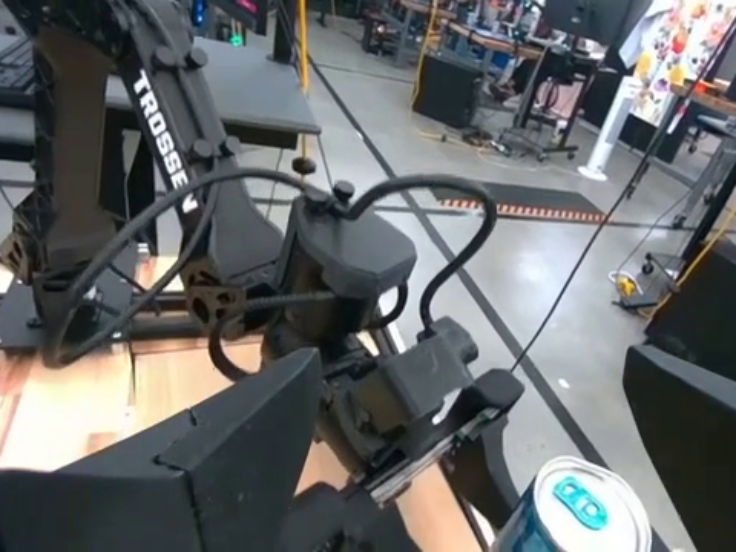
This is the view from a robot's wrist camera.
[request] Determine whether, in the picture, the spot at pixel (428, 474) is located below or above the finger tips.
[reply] Below
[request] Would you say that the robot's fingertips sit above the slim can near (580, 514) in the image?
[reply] Yes
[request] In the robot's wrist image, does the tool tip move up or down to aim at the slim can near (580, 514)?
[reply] Down
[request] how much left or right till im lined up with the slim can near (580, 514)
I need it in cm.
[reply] Right 5.2 centimetres
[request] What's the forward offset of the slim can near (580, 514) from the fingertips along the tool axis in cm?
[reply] 6.4 centimetres
